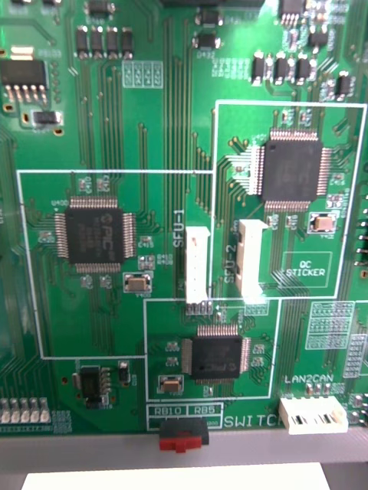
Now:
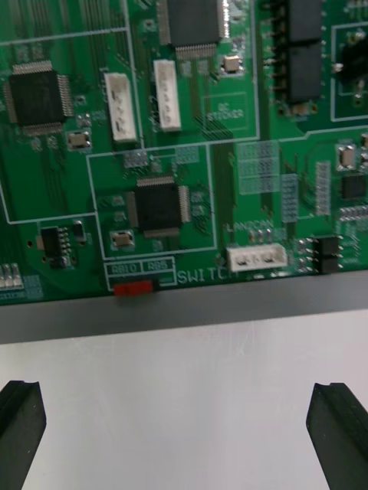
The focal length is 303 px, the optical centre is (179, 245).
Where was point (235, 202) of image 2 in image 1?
[299, 356]
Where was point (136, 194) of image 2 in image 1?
[194, 343]
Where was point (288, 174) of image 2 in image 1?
[359, 333]
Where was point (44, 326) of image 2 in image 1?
[67, 459]
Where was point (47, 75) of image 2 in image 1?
[112, 213]
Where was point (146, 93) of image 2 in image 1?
[224, 243]
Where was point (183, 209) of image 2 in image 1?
[243, 360]
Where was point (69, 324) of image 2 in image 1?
[97, 458]
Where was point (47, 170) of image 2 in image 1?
[96, 309]
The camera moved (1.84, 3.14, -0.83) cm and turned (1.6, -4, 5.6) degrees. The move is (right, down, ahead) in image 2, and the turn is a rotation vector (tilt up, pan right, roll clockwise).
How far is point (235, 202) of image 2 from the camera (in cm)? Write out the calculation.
Same point in image 1: (299, 356)
Lens distortion: small
Without the rotation = (299, 356) rotated by (-1.6, 4, -5.6) degrees = (337, 356)
Disparity in y = 356 - 202 = 154 px
Pixels from centre = 356 - 245 = 111 px
Depth = (focal length × move down - pixels from centre × move ahead) / disparity = (303 × 3.14 - 111 × (-0.83)) / 154 = (951.42 - (-92.13)) / 154 = 1043.55 / 154 = 6.8 cm
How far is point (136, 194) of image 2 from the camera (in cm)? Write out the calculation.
Same point in image 1: (194, 343)
Lens distortion: small
Without the rotation = (194, 343) rotated by (-1.6, 4, -5.6) degrees = (226, 350)
Disparity in y = 350 - 194 = 156 px
Pixels from centre = 350 - 245 = 105 px
Depth = (focal length × move down - pixels from centre × move ahead) / disparity = (303 × 3.14 - 105 × (-0.83)) / 156 = (951.42 - (-87.15)) / 156 = 1038.57 / 156 = 6.7 cm
